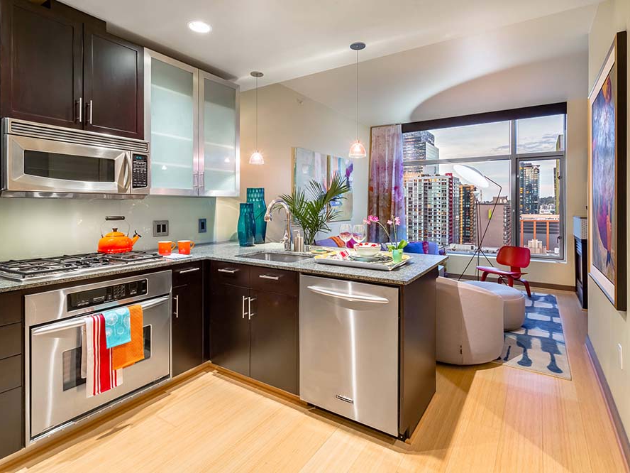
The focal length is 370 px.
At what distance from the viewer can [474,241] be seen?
6.18 meters

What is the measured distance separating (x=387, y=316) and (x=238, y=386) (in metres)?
1.31

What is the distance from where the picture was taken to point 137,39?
9.00 ft

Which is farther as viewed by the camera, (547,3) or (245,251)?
(245,251)

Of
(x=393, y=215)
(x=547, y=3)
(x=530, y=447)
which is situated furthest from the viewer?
(x=393, y=215)

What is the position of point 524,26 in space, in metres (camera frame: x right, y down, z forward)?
(1.88, -1.88, 3.26)

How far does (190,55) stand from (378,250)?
2250 mm

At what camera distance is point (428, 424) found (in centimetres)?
209

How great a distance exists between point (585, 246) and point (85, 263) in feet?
16.1

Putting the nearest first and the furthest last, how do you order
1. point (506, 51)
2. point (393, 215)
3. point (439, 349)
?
point (439, 349) → point (506, 51) → point (393, 215)

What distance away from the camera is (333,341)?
2068mm

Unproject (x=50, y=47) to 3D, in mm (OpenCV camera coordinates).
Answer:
(-1537, -1100, 2139)

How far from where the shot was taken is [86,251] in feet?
8.53

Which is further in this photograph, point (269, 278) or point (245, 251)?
point (245, 251)

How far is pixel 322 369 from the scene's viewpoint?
2.13 meters

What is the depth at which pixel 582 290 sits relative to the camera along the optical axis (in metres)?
4.43

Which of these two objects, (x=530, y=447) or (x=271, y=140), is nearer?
(x=530, y=447)

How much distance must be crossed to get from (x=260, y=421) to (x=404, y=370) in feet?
3.03

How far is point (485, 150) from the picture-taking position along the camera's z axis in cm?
600

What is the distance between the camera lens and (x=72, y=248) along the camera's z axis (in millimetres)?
2531

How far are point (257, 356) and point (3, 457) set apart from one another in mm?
1316

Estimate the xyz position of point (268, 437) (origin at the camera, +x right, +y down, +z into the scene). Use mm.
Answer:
(-253, 1097, 1997)

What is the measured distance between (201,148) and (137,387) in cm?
186
